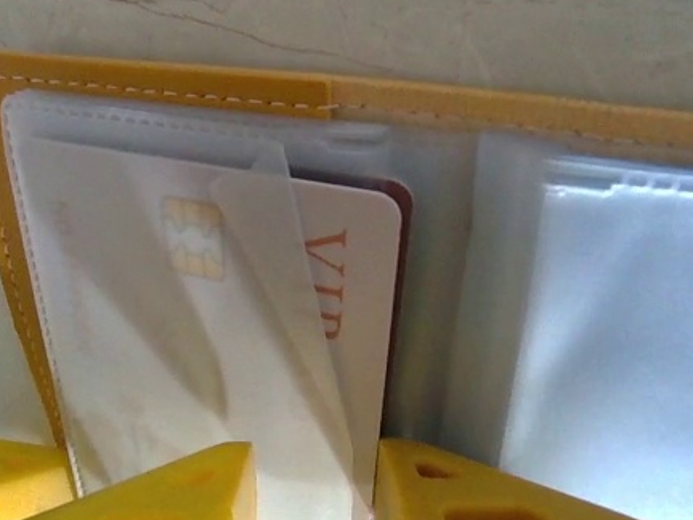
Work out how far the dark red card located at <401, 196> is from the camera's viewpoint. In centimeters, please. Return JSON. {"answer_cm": 7.5}
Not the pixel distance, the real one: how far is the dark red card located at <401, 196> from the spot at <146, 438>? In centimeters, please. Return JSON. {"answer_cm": 6.3}
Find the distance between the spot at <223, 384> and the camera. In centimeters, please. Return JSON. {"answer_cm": 9.3}
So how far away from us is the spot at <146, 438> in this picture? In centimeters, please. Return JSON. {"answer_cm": 10.5}
